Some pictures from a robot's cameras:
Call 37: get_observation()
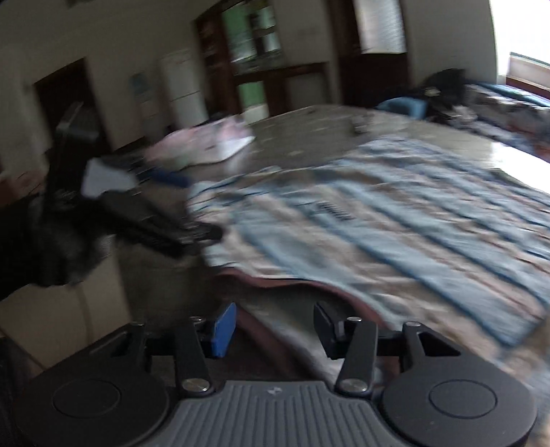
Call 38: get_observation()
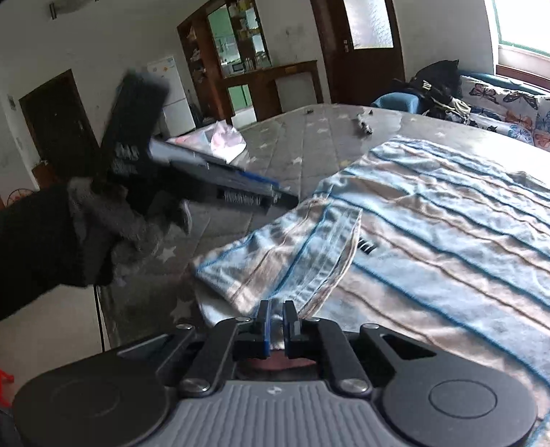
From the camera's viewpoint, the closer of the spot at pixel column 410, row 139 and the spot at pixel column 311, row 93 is the spot at pixel column 410, row 139.
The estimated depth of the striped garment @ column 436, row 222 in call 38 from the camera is two hundred twenty-nine millimetres.
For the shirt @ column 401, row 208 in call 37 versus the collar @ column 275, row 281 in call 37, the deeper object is the shirt.
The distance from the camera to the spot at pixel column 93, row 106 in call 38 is three thousand four hundred fifty-three millimetres.
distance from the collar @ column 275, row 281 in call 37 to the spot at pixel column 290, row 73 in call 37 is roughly two thousand seven hundred forty-nine millimetres
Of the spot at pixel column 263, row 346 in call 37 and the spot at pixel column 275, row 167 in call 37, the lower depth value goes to the spot at pixel column 263, row 346 in call 37.
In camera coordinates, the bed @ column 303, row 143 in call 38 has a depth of four hundred eighty millimetres.
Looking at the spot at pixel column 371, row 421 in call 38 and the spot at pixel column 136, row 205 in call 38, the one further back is the spot at pixel column 136, row 205 in call 38.
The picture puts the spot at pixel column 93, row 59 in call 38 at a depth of three thousand ninety-eight millimetres.
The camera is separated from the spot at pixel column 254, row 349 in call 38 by eighty-five millimetres.
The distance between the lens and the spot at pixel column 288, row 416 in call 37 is forty-four millimetres.
